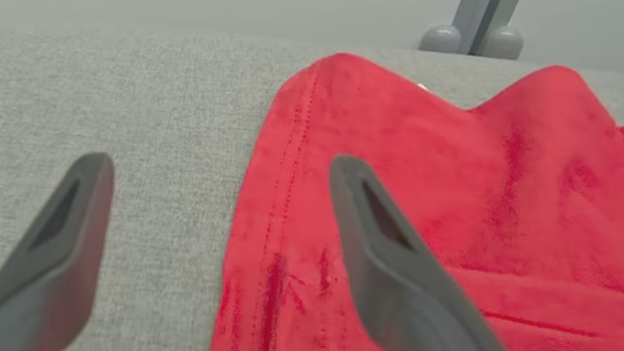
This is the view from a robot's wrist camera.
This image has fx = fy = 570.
What's the camera's distance to the surface at x=578, y=276? Report lengths in centimeters. 17.9cm.
What's the as-the-crow-flies distance from the surface at x=23, y=64 to the surface at x=511, y=294? Report lengths in centimeters. 22.3cm.
What's the distance from my viewpoint to the surface at x=511, y=294? Report lengths in centimeters. 15.6cm.
If I'm looking through this camera, how far away is the surface at x=85, y=214? Report lengths in centimeters. 8.3cm.
what is distance of the surface at x=595, y=302 to the camera
Report lengths in centimeters. 15.5cm.
What's the distance to the surface at x=23, y=64 from the camera position? Report lengths in centimeters. 24.8cm.
Nearer to camera: the surface at x=393, y=34, or the surface at x=262, y=221? The surface at x=262, y=221.
